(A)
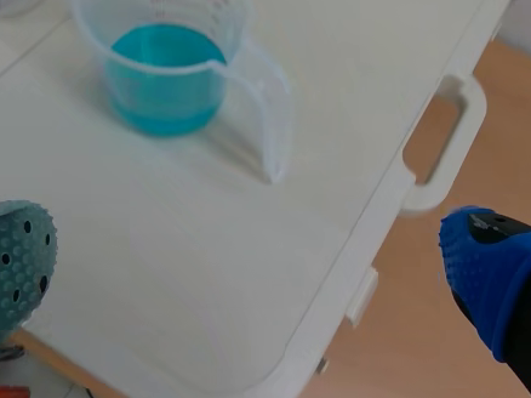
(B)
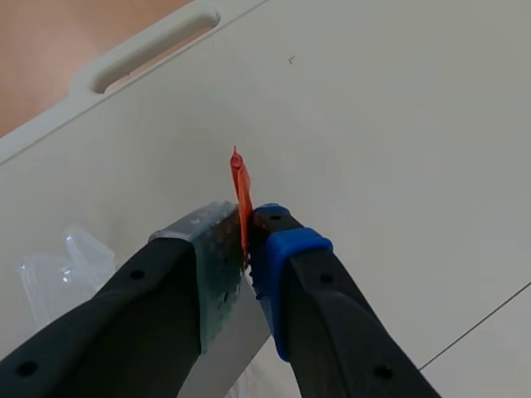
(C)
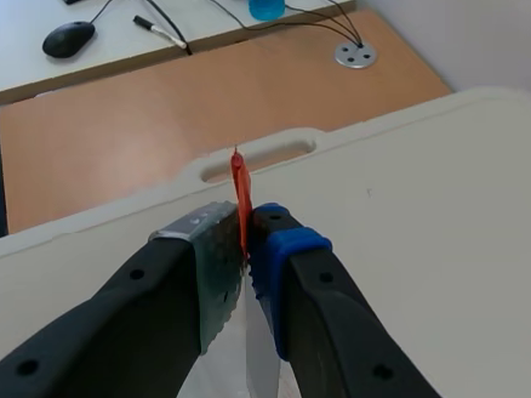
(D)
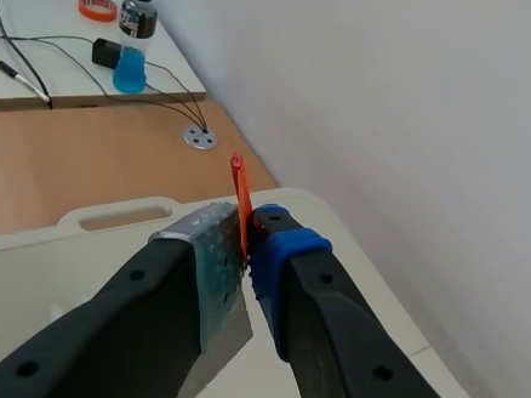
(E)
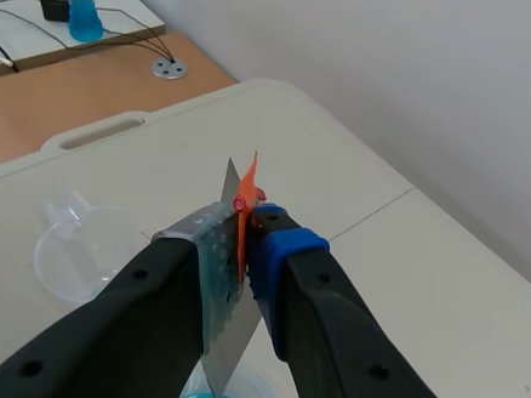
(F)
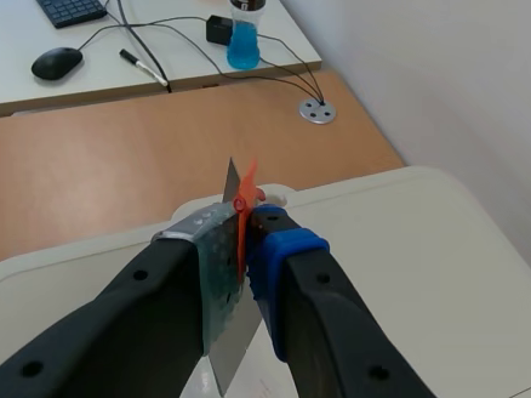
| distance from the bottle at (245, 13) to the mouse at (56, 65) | 36.7 cm |
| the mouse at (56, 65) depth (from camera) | 90.9 cm |
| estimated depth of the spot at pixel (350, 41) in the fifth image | 74.2 cm |
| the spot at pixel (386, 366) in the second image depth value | 6.5 cm |
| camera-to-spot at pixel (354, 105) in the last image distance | 96.8 cm |
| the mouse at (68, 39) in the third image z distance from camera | 84.8 cm |
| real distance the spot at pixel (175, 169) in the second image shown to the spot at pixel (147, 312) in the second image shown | 22.5 cm |
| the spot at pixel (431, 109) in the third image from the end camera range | 65.5 cm |
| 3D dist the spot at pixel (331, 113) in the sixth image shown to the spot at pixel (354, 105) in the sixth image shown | 6.1 cm |
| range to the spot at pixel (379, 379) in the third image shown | 6.3 cm |
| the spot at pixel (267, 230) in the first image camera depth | 30.8 cm |
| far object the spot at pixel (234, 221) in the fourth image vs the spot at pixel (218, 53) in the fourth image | the spot at pixel (218, 53) in the fourth image |
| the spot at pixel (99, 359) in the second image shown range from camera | 7.1 cm |
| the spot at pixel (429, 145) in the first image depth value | 38.2 cm |
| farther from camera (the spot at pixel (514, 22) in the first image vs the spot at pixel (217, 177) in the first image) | the spot at pixel (514, 22) in the first image |
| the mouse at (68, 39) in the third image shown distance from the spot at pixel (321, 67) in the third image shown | 44.4 cm |
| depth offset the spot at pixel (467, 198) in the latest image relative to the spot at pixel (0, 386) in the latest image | 48.1 cm |
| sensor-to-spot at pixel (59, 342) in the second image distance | 7.0 cm |
